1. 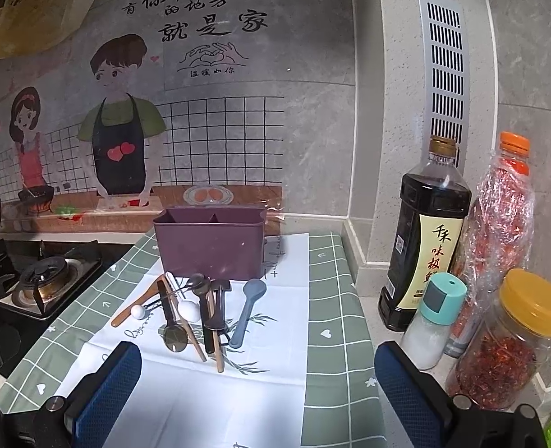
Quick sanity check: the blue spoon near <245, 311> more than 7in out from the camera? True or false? True
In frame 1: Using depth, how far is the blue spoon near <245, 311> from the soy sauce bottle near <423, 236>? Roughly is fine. 10in
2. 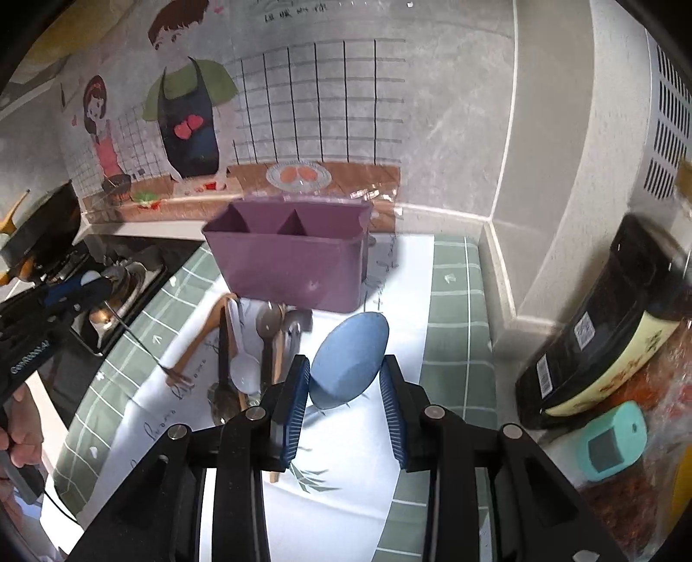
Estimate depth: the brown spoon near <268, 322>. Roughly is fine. 12in
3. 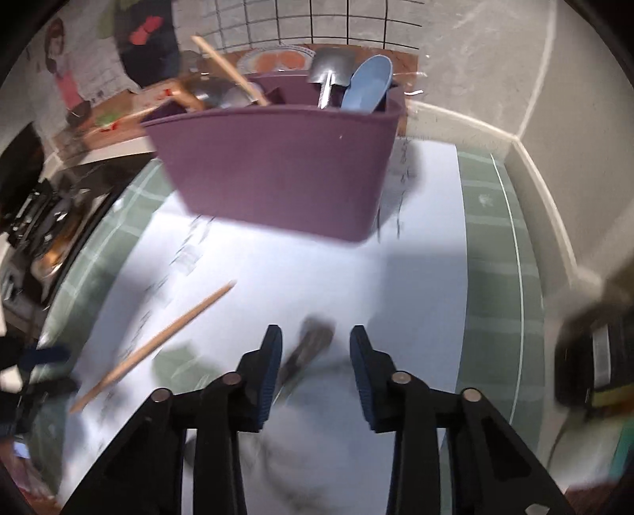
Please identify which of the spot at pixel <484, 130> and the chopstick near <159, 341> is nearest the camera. The chopstick near <159, 341>
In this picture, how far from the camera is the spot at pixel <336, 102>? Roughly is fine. 6in
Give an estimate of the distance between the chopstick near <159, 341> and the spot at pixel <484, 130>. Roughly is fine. 16in
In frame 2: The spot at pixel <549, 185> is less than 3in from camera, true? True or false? False
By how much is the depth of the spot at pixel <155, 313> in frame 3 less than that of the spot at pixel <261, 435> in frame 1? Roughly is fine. 2in
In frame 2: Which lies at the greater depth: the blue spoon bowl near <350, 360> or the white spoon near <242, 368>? The white spoon
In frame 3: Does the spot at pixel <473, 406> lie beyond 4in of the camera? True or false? False
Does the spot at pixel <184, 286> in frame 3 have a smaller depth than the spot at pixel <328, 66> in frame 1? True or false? True
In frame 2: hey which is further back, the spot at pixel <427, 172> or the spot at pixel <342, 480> The spot at pixel <427, 172>
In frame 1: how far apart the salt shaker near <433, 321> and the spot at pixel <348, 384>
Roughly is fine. 5in
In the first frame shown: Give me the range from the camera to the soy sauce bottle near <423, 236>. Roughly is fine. 12in
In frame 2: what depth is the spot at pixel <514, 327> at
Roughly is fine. 9in
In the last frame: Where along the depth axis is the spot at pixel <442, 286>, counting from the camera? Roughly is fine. 6in
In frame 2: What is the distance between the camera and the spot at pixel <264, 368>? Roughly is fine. 10in
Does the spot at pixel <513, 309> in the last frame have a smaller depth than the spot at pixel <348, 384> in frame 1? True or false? True
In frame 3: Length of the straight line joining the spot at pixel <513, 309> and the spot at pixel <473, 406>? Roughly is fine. 5in
